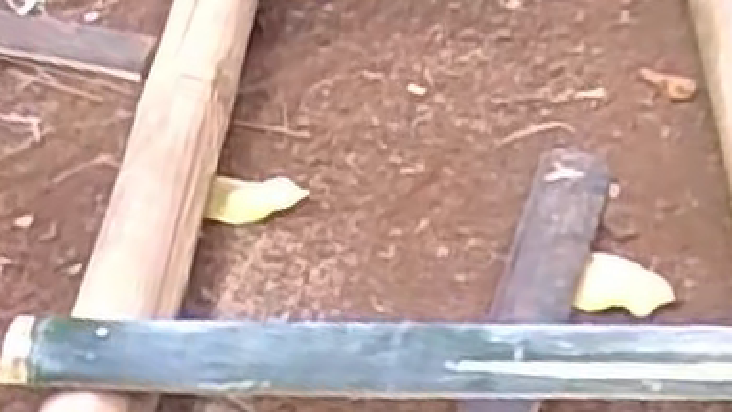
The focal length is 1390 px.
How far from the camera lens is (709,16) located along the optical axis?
833 mm

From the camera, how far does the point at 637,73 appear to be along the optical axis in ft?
2.834

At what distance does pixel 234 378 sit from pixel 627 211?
0.267m

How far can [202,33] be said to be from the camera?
2.825ft

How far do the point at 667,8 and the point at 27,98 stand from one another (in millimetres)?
421

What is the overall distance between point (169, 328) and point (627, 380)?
208 millimetres

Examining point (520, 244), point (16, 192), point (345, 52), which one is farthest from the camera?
point (345, 52)

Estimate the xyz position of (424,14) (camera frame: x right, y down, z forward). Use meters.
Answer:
(0.040, -0.132, 0.959)

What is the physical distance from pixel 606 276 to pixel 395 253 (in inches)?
4.48

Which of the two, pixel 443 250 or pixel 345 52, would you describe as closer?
pixel 443 250

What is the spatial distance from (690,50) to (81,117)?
386 mm

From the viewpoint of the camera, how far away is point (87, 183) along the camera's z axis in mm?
833

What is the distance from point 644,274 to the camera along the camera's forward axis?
750 mm

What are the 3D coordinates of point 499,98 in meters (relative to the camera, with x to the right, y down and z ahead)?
(0.082, -0.066, 0.860)

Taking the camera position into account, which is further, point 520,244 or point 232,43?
point 232,43

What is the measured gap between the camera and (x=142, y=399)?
0.640m

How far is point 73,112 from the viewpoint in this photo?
88.6 centimetres

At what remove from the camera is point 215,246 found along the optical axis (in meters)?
0.783

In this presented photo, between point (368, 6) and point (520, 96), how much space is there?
158 millimetres

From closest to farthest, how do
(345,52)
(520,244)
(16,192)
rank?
(520,244), (16,192), (345,52)

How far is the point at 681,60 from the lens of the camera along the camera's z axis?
0.871 m

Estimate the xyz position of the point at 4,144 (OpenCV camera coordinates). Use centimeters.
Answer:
(-22.5, -3.8, 85.6)
